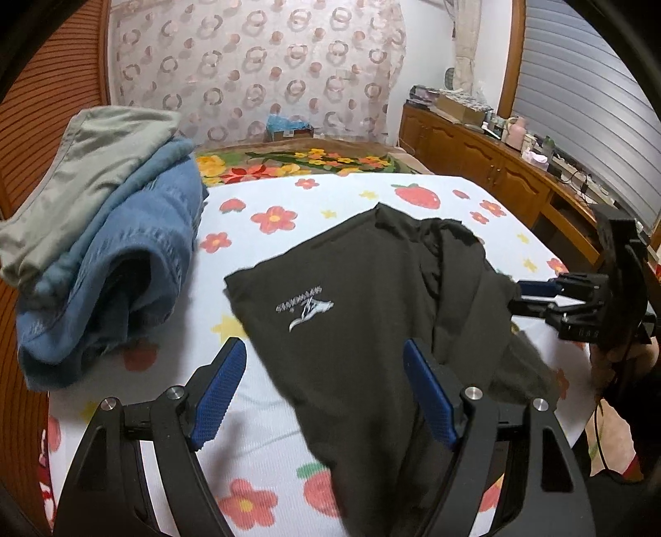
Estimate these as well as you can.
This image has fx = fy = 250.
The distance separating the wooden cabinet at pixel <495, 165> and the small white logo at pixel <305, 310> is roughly one hundred forty-six centimetres.
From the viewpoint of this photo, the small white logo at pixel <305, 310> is nineteen centimetres away.
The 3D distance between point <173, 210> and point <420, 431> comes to nineteen centimetres.
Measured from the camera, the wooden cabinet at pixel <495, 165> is one hundred eight centimetres away.
